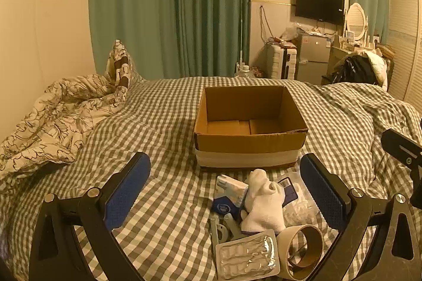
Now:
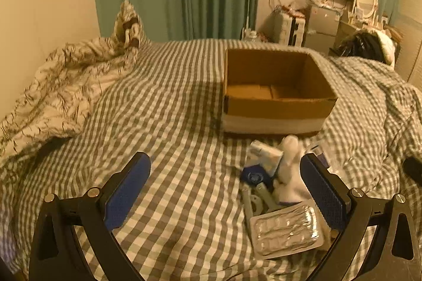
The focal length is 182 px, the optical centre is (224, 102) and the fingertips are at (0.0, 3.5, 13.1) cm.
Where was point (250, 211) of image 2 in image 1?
[216, 238]
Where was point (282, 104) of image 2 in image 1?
[253, 139]
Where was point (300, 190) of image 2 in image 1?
[261, 221]
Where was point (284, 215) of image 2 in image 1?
[244, 244]
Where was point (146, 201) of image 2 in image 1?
[130, 224]
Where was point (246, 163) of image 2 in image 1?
[215, 195]
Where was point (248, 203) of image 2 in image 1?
[215, 231]
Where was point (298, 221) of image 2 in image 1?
[257, 250]
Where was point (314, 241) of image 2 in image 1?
[271, 269]
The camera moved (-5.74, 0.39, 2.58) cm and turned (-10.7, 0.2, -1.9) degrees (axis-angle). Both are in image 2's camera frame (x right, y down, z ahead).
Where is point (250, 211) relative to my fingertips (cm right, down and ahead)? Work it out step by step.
Match in image 1: (216, 238)
Lens distortion: too large to triangulate
Depth ~ 23.2 cm
Right of the camera ~ 3.8 cm
Down from the camera ~ 16.1 cm
From the fingertips = (right, down, depth) - fingertips = (3.8, 16.1, 23.2) - (0.0, 3.5, 13.1) = (3.8, 12.6, 10.1) cm
Is that point where the fingertips would close? no
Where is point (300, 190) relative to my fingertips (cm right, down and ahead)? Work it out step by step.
Match in image 1: (261, 221)
Lens distortion: too large to triangulate
Depth ~ 21.2 cm
Right of the camera ~ 10.3 cm
Down from the camera ~ 12.0 cm
From the fingertips = (right, down, depth) - fingertips = (10.3, 12.0, 21.2) - (0.0, 3.5, 13.1) = (10.3, 8.5, 8.1) cm
Is that point where the fingertips would close? no
